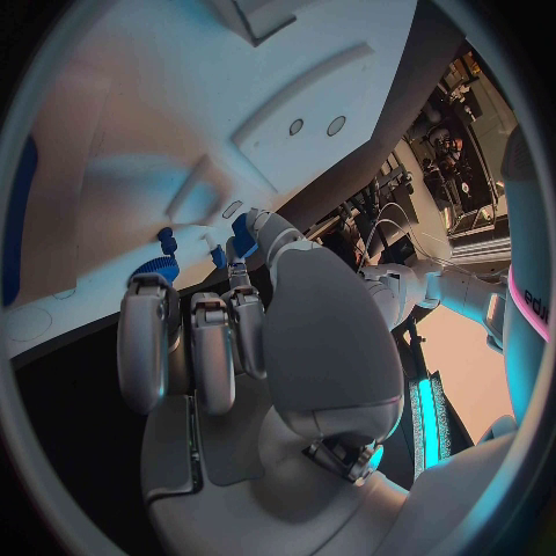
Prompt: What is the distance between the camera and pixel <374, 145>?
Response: Maybe 0.219 meters.

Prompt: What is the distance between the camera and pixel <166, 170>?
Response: Maybe 0.070 meters.

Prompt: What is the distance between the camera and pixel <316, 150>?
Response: Maybe 0.133 meters.

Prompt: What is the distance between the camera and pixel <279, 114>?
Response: Maybe 0.077 meters.

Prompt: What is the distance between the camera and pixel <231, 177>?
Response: Maybe 0.108 meters.

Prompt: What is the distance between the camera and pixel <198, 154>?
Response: Maybe 0.078 meters.

